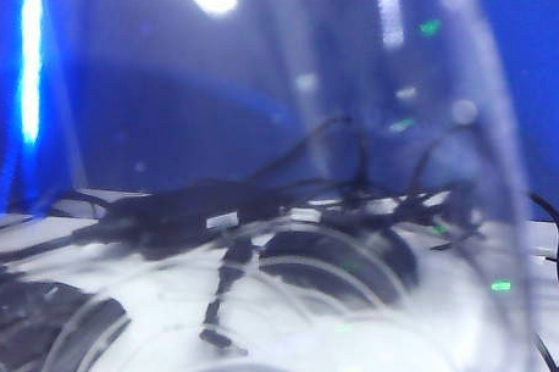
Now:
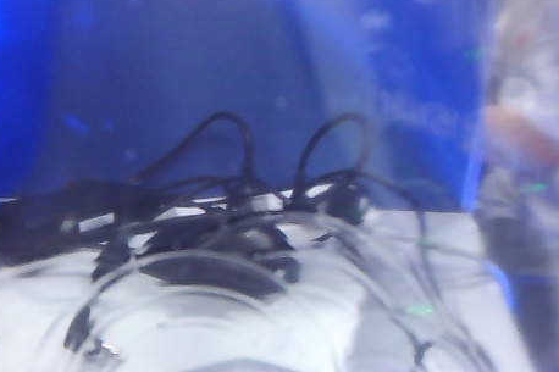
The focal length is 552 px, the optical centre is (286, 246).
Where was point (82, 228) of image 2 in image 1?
[209, 225]
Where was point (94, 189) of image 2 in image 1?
[220, 189]
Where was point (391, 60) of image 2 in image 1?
[525, 64]
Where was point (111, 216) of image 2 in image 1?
[235, 215]
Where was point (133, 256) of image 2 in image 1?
[255, 255]
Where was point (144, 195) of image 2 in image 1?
[266, 196]
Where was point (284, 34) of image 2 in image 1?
[412, 39]
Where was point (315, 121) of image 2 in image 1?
[438, 127]
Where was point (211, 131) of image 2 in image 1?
[331, 135]
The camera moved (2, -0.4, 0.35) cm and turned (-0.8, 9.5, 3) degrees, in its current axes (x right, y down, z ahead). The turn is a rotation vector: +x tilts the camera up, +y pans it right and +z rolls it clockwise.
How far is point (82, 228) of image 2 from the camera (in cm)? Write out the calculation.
Same point in image 1: (209, 225)
Lens distortion: small
Without the rotation = (209, 225) rotated by (0.8, -9.5, -3) degrees = (111, 223)
Disparity in x = 111 - 82 = 29 px
Pixels from centre = 111 - 286 = -175 px
Depth = (focal length * move right - pixels from centre * move ahead) / disparity = (552 * 2 - (-175) * 0.35) / 29 = (1104 - (-61.25)) / 29 = 1165.25 / 29 = 40.2 cm
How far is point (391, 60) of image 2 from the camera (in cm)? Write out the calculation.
Same point in image 1: (525, 64)
Lens distortion: small
Without the rotation = (525, 64) rotated by (0.8, -9.5, -3) degrees = (414, 56)
Disparity in x = 414 - 391 = 23 px
Pixels from centre = 414 - 286 = 128 px
Depth = (focal length * move right - pixels from centre * move ahead) / disparity = (552 * 2 - 128 * 0.35) / 23 = (1104 - 44.8) / 23 = 1059.2 / 23 = 46.1 cm
